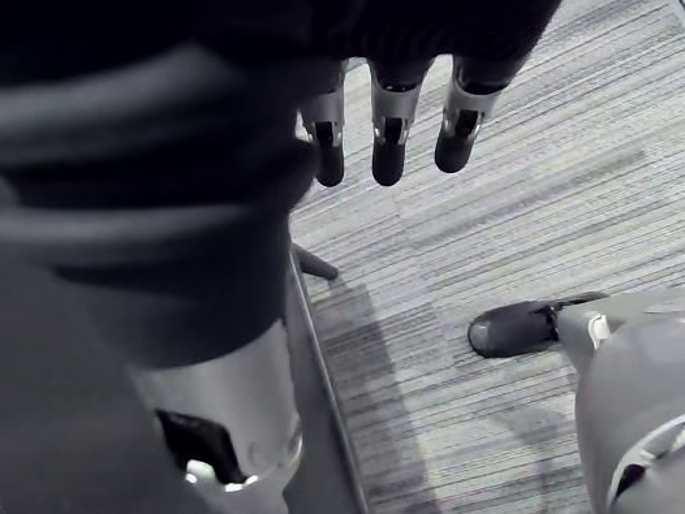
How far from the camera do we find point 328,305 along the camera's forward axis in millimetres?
687

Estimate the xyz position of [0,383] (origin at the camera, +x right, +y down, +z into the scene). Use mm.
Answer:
(-119, 44, 136)

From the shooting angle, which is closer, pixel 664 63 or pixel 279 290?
pixel 279 290

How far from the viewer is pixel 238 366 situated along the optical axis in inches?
2.40

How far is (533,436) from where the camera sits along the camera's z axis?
20.91 inches

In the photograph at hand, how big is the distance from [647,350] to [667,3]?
658 millimetres

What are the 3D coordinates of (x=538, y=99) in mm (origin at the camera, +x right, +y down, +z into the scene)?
(299, -241, 601)

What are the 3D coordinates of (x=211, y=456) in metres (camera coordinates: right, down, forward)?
(-0.022, 0.033, 0.065)

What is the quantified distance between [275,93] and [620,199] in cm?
62.9

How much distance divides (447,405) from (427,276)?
0.198 metres

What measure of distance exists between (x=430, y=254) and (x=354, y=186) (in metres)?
0.184

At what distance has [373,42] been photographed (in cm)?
6.5

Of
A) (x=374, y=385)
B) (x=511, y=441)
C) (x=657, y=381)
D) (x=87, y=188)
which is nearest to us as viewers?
(x=87, y=188)

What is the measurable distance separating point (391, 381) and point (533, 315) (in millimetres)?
237

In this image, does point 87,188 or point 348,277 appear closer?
point 87,188

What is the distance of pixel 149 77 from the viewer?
0.134 feet

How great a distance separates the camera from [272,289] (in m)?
0.062

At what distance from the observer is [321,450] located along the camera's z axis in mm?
325

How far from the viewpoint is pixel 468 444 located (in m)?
0.561

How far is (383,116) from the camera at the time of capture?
5.92 inches

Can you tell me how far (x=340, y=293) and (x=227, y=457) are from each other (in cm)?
61.6

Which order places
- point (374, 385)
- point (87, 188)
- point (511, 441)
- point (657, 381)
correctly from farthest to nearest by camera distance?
point (374, 385), point (511, 441), point (657, 381), point (87, 188)

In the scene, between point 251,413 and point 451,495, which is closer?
point 251,413
